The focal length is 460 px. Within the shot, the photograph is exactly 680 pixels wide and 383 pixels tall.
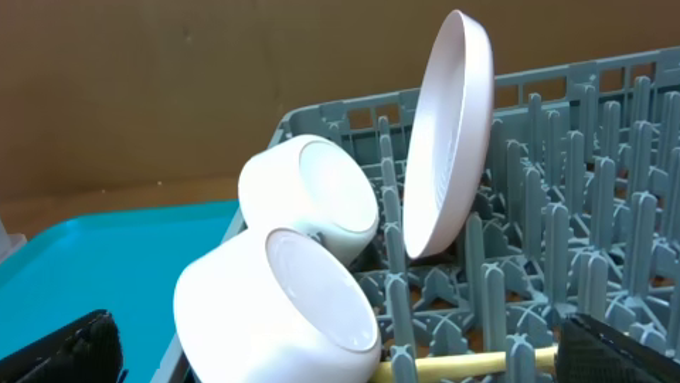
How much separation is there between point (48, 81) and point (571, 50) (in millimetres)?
693

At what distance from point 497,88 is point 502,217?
6.84 inches

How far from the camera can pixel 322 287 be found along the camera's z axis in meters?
0.247

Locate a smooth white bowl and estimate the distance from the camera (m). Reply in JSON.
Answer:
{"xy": [309, 200], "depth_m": 0.321}

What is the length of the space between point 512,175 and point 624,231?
0.315 feet

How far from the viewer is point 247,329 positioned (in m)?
0.206

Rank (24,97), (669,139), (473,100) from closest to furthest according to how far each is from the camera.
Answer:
1. (473,100)
2. (669,139)
3. (24,97)

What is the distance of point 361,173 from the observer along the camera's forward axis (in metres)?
0.385

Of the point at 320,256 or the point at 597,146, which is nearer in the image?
the point at 320,256

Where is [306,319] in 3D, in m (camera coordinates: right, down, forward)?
(-0.015, 0.058, 0.212)

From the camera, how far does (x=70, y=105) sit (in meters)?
0.650

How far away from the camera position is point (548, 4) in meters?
0.515

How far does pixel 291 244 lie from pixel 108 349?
6.48 inches

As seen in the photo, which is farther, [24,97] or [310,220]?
[24,97]

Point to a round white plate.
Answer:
[448, 143]

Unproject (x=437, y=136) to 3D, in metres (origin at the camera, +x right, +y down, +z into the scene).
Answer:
(0.085, -0.048, 0.401)

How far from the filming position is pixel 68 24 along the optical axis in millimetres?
590

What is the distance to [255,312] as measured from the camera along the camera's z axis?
20.9 centimetres

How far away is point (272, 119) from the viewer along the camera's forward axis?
62.4 centimetres
